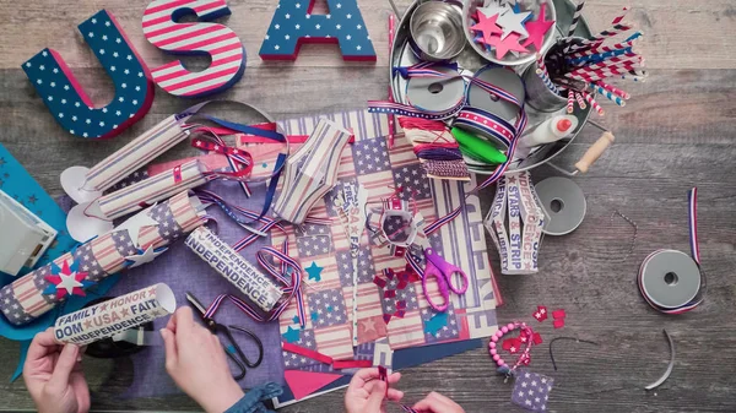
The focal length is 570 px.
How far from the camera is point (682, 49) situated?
1.15m

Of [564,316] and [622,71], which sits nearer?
[622,71]

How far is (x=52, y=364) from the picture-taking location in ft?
3.40

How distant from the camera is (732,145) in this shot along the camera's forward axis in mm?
1147

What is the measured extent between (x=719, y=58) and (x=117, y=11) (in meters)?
1.23

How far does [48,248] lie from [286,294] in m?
0.48

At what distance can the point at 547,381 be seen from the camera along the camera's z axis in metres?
1.11

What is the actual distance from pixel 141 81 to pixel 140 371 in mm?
576

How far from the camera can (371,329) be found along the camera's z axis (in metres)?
1.12

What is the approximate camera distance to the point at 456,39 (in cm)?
109

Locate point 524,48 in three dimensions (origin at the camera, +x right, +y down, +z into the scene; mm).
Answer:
(288, -292, 1051)

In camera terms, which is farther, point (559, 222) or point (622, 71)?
point (559, 222)

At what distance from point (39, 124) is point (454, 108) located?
2.77 feet

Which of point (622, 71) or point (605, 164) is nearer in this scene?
point (622, 71)

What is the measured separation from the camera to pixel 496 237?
3.64ft

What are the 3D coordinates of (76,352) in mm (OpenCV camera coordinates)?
(-513, 257, 1003)

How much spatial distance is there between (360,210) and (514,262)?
1.02ft

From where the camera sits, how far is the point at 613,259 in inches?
44.9

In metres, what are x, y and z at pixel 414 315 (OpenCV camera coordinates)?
(0.09, 0.22, 1.13)

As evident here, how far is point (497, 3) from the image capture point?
1.06m

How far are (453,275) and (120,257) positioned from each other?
2.09 ft
